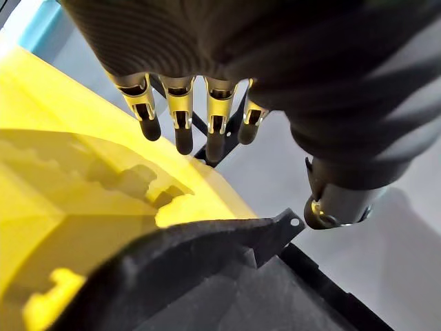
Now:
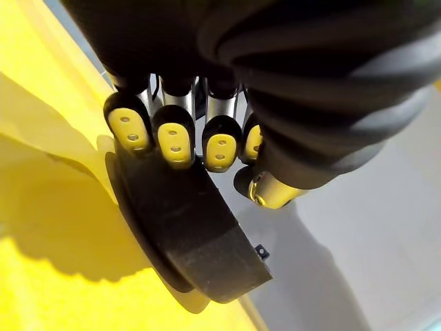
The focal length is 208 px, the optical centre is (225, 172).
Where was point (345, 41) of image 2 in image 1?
on the gripper
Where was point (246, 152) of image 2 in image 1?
moved
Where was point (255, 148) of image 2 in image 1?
moved
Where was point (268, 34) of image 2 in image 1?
on the gripper
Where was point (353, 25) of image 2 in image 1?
on the gripper
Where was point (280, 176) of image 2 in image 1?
on the gripper
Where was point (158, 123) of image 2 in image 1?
moved
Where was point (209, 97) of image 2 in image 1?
on the gripper
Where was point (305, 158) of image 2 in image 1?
on the gripper
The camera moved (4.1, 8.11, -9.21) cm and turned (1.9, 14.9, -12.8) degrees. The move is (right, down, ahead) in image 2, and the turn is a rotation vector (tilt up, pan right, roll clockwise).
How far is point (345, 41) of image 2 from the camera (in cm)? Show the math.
Match in image 1: it moves with the camera, so can't triangulate
Depth by eye ≈ 4.2 cm
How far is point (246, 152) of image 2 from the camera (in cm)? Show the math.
Match in image 1: it moved, so can't triangulate
Depth by eye ≈ 10.2 cm
